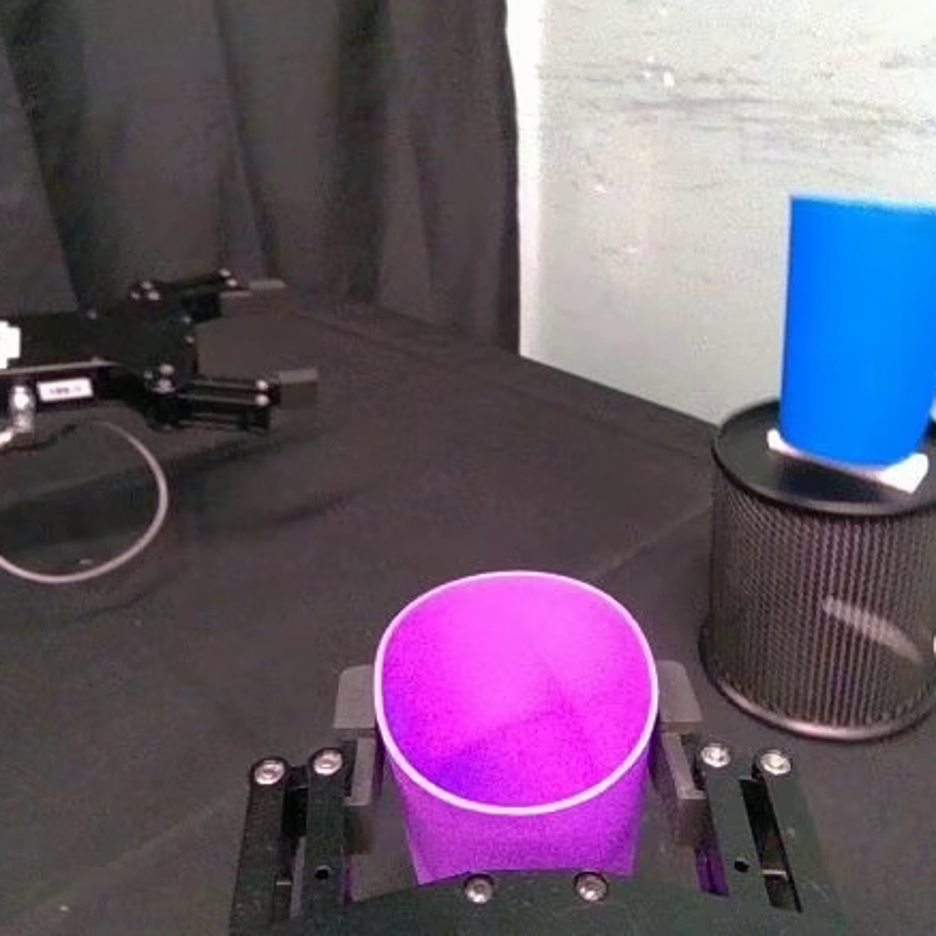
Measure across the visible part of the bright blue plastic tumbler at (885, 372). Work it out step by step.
Physical size ≈ 8.1 cm
Opposite edges: (879, 462), (898, 206)
Apparent size = √((898 - 879)² + (462 - 206)²) = 257 px
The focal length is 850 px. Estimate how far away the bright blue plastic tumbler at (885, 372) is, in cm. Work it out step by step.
Distance from the camera = focal length × physical size / apparent size = 850 × 8.1 / 257 = 26.8 cm
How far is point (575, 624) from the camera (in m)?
0.164
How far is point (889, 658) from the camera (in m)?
0.286
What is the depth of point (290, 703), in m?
0.336
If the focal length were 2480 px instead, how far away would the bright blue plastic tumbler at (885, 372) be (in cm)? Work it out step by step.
Distance from the camera = focal length × physical size / apparent size = 2480 × 8.1 / 257 = 78.2 cm
